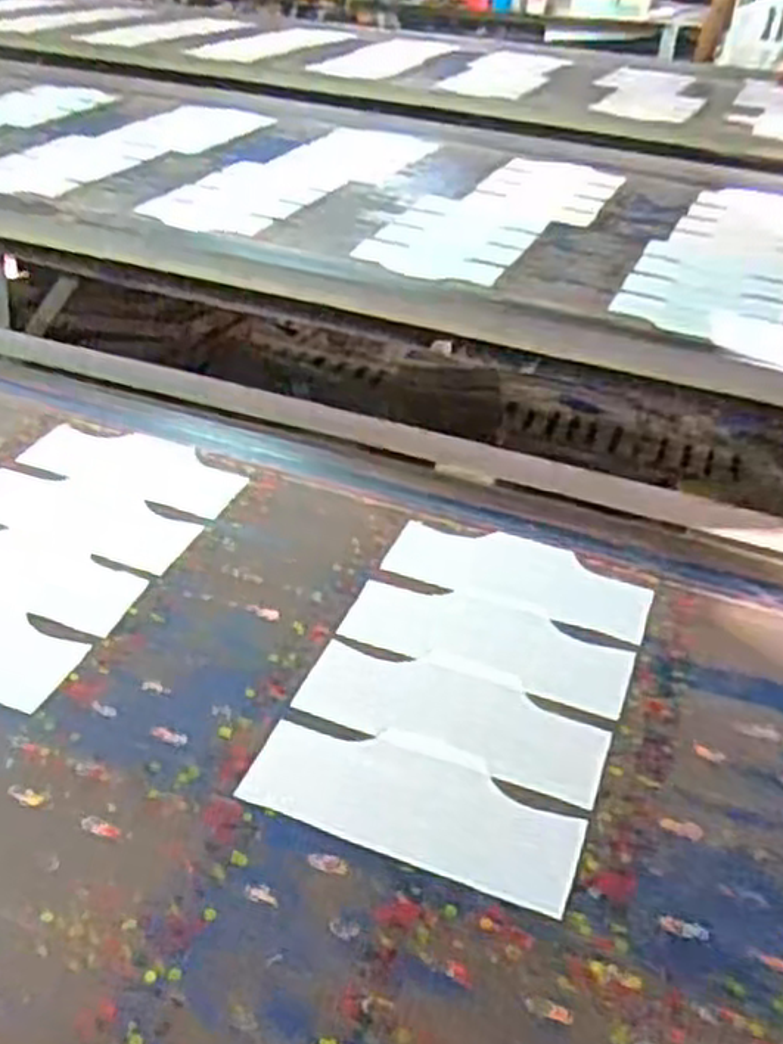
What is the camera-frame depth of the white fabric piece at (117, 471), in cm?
129.7
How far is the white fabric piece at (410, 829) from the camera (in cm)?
87.4
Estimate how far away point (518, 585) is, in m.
1.136
